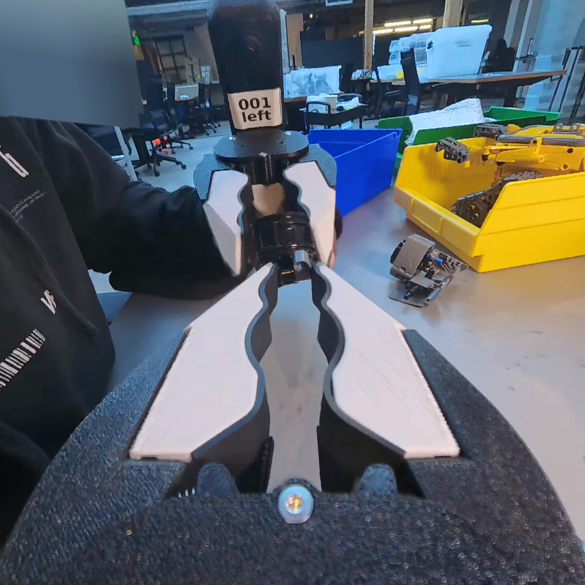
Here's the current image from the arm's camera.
1. What distance is there between the surface at <332, 224> and the surface at <536, 148>? Measure in m.
0.322 m
2. Can you measure the surface at <424, 530> to the surface at <271, 203>? Measure in m.
0.222 m
3. For this image, is the surface at <37, 534> less than 0.03 m away from the camera?
nope
4. what depth is the surface at <424, 530> at
Measure in m.
0.047 m
5. 0.5 m: is the surface at <536, 148> farther than that from the camera?
nope
